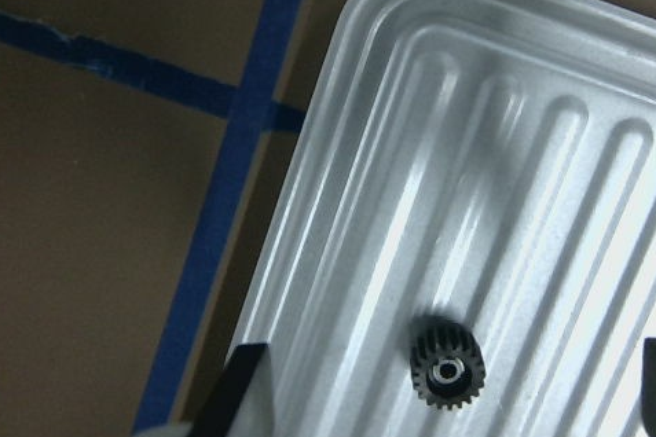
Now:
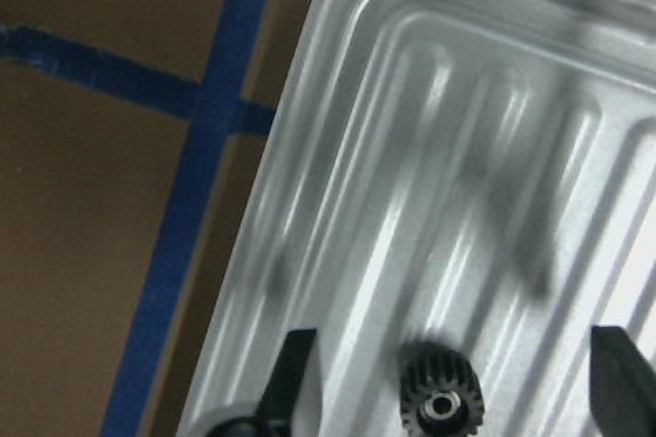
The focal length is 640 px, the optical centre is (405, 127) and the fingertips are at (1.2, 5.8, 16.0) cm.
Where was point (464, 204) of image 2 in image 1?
[468, 193]
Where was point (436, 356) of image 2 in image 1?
[443, 328]
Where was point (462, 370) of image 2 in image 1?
[466, 339]
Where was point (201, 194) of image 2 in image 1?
[237, 184]
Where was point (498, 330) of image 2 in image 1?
[497, 305]
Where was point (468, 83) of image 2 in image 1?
[472, 87]
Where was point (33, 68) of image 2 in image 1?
[90, 72]
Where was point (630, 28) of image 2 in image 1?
[614, 40]
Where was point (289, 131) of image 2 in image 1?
[317, 128]
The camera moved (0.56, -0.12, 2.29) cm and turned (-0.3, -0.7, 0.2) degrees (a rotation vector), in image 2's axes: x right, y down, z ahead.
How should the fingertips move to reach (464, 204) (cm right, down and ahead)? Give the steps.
Match in image 1: (468, 193)
Lens distortion: small, but the point shifts too little to triangulate reliably
Depth ≈ 16.4 cm
Right of the camera = (x - centre x) · depth / focal length = (464 - 405) · 16.4 / 640 = 1.5 cm
Down from the camera = (y - centre y) · depth / focal length = (204 - 127) · 16.4 / 640 = 2.0 cm
Offset = (right, down, depth) - fingertips = (1.5, 2.0, 16.4) - (1.2, 5.8, 16.0) = (0.3, -3.8, 0.4) cm
Between the fingers? no
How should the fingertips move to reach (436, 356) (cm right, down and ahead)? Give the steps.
Match in image 1: (443, 328)
Lens distortion: small
Without the rotation = (443, 328) rotated by (0.3, 0.7, -0.2) degrees = (451, 324)
Disparity in y = 324 - 356 = -32 px
Pixels from centre = 324 - 127 = 197 px
Depth = (focal length · move down - pixels from centre · move ahead) / disparity = (640 · (-0.12) - 197 · 2.29) / (-32) = (-76.8 - 451.13) / (-32) = -527.93 / (-32) = 16.5 cm
Right of the camera = (x - centre x) · depth / focal length = (436 - 405) · 16.5 / 640 = 0.8 cm
Down from the camera = (y - centre y) · depth / focal length = (356 - 127) · 16.5 / 640 = 5.9 cm
Offset = (right, down, depth) - fingertips = (0.8, 5.9, 16.5) - (1.2, 5.8, 16.0) = (-0.4, 0.1, 0.5) cm
Between the fingers? yes
